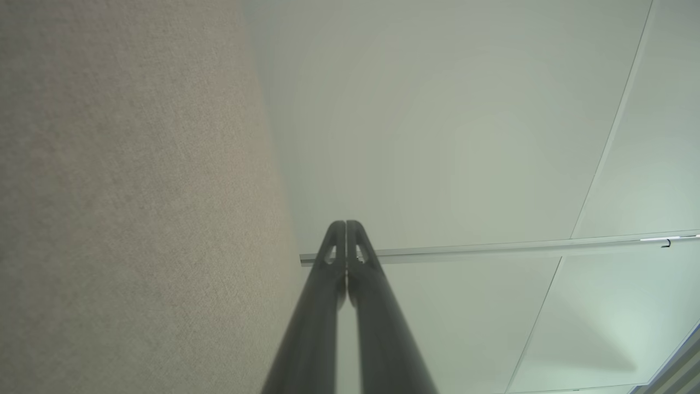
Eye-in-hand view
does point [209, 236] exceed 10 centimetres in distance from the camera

Yep.

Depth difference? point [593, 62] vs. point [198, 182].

~27.1 centimetres.

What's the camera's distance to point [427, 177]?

~61.0 centimetres.

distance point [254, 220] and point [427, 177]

~41.8 centimetres.

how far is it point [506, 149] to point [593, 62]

~22.1 centimetres.

